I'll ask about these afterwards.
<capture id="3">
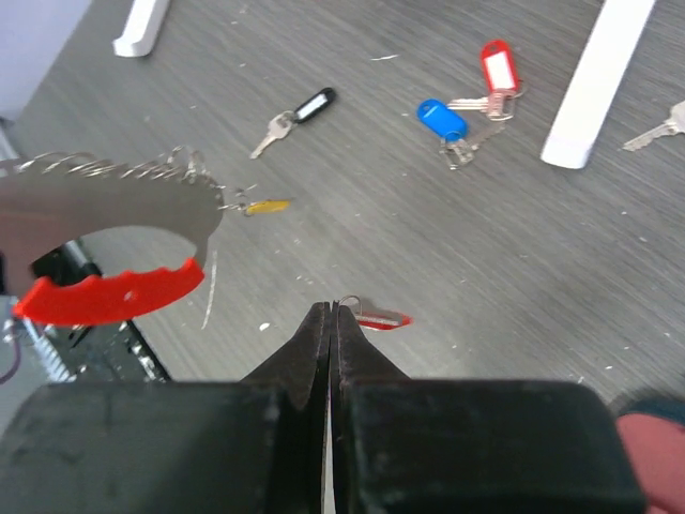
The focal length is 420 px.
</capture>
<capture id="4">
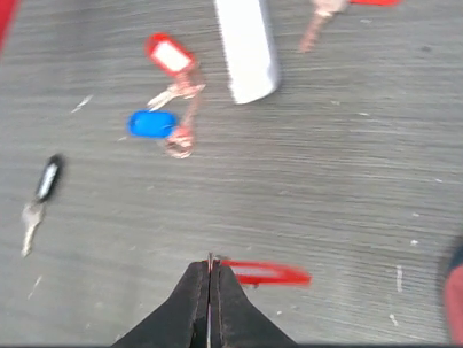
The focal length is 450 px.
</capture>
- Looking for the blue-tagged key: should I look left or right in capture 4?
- left
